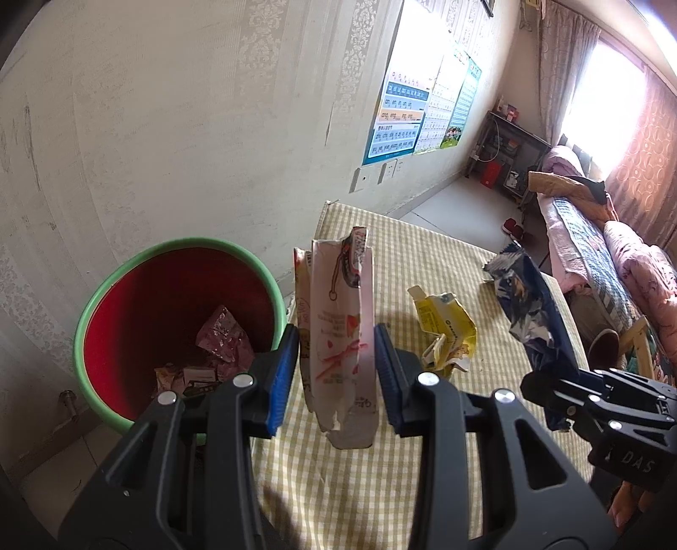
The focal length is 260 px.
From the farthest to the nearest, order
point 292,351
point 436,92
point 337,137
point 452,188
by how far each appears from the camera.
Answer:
point 452,188, point 436,92, point 337,137, point 292,351

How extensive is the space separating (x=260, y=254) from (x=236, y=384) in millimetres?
601

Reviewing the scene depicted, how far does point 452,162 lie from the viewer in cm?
167.6

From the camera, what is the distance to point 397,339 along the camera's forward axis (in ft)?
0.935

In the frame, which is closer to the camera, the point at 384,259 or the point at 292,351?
the point at 292,351

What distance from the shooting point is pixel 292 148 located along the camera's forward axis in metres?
0.518

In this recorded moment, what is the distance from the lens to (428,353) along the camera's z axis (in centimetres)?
24.8

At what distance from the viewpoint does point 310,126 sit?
514 mm

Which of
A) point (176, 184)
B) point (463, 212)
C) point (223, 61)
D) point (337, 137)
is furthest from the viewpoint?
point (463, 212)

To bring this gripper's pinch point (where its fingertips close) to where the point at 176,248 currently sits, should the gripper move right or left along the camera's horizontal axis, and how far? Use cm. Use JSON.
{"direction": "left", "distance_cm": 20.4}

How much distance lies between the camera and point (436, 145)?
1203mm

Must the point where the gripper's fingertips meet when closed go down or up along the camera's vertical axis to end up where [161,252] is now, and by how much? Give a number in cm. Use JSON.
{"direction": "up", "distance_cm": 5.1}

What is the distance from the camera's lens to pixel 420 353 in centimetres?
27.5

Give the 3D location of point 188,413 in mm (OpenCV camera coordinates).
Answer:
(-48, 48, 64)

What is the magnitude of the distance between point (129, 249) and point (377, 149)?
2.474 ft

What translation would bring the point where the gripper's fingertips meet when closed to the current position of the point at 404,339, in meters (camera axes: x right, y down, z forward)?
(0.078, 0.051, 0.156)

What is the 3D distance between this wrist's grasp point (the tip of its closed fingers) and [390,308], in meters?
0.198

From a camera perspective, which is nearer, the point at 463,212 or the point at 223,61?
the point at 223,61

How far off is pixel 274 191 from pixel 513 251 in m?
0.520

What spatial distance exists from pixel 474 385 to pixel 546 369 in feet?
0.597

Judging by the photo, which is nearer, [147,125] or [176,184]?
[147,125]

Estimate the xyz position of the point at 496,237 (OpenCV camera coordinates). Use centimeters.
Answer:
(105.4, -18.8, 149.1)

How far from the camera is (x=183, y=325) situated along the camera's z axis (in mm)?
341

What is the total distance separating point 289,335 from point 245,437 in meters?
0.053

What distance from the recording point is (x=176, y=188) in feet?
1.181

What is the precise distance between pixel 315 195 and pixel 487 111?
85.28 inches

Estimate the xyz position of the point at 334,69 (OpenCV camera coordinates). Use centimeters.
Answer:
(-0.5, -42.5, 44.7)
